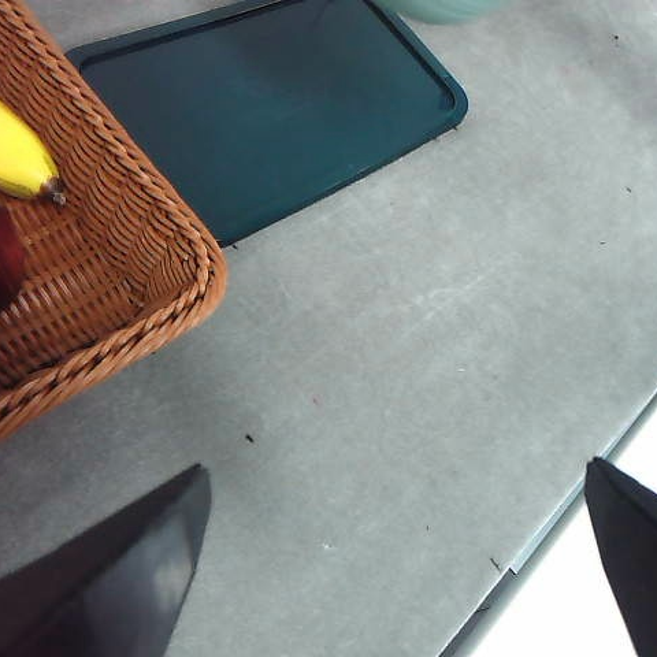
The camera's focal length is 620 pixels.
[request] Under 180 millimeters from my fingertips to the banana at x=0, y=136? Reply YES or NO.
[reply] NO
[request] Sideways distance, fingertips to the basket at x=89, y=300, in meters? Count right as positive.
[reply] -0.168
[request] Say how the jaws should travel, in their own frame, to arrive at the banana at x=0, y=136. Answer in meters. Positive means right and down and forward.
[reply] -0.200, -0.052, 0.220
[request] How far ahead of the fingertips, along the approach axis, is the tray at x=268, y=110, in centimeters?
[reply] 35.9
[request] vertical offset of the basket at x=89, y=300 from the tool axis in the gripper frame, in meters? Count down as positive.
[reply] 0.032
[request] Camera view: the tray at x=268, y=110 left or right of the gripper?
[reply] left
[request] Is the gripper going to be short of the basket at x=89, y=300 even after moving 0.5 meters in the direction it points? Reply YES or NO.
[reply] NO
